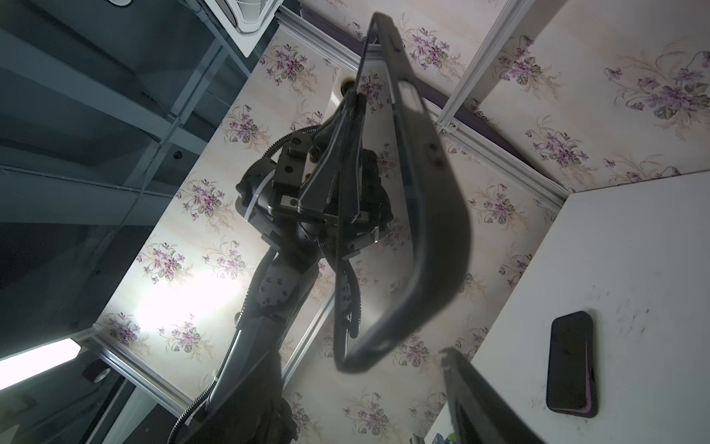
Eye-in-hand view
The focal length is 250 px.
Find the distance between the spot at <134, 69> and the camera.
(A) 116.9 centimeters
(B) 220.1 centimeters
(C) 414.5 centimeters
B
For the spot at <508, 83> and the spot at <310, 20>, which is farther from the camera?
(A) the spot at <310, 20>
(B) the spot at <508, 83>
A
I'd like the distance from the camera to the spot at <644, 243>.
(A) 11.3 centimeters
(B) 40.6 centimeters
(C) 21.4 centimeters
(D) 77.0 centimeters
B
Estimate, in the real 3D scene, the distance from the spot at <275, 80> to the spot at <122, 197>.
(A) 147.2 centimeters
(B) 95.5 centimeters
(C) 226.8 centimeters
C
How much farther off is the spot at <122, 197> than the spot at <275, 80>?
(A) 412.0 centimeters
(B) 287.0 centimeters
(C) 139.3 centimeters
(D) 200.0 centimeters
C
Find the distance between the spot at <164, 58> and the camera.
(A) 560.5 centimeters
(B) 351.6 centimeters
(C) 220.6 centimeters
C
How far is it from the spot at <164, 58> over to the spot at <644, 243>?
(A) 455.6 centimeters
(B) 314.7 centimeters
B
